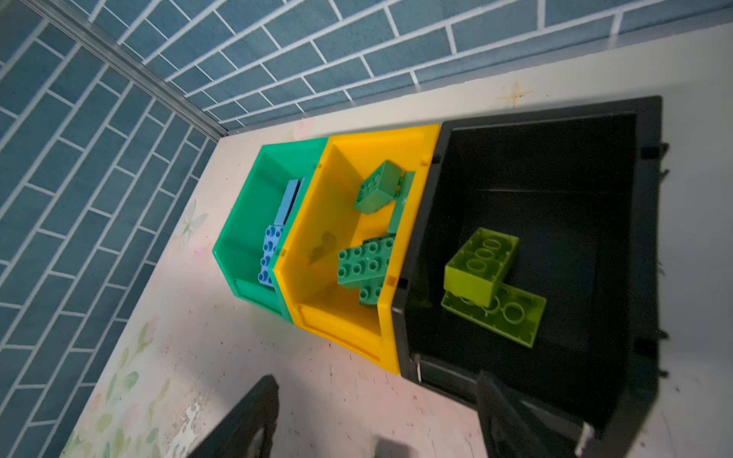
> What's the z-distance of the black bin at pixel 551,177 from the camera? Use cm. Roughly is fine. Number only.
21
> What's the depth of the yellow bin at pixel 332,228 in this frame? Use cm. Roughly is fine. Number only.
28
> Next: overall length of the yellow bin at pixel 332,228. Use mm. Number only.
183
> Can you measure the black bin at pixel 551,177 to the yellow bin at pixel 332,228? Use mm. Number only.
201
